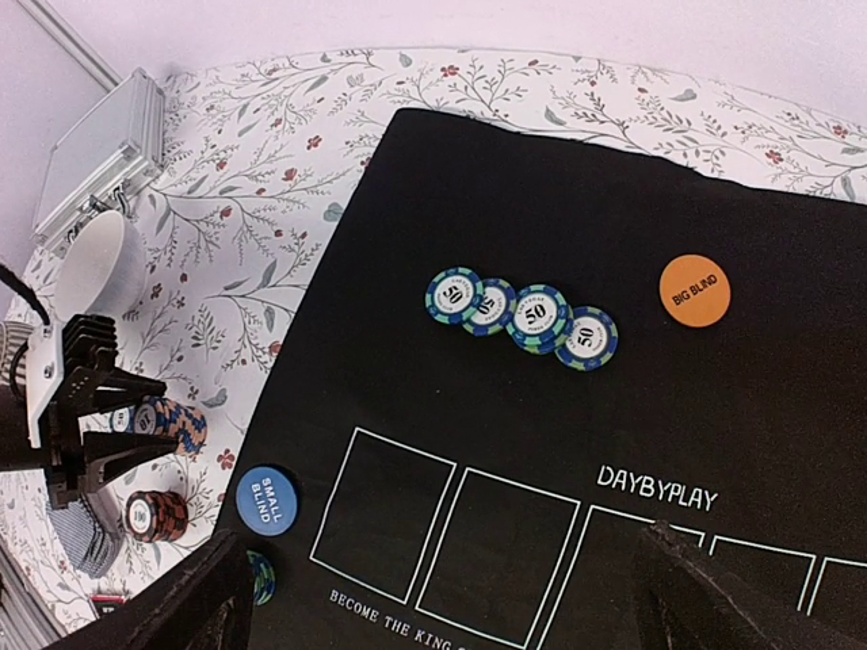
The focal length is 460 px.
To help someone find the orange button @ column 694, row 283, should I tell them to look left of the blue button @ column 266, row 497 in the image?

no

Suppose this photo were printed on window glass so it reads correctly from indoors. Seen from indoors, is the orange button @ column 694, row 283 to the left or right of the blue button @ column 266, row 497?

right

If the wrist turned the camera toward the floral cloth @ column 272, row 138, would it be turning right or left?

left

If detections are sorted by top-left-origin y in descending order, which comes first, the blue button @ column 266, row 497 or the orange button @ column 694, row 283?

the blue button

